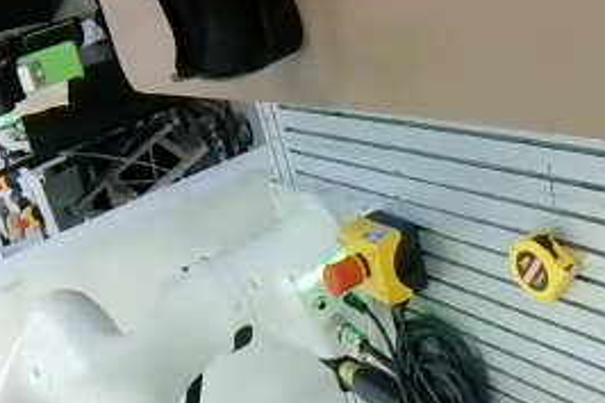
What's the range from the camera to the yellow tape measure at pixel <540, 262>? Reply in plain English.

Seen from the camera, the yellow tape measure at pixel <540, 262> lies at a depth of 0.714 m.

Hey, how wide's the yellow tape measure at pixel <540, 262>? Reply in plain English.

The span of the yellow tape measure at pixel <540, 262> from edge to edge is 0.061 m.

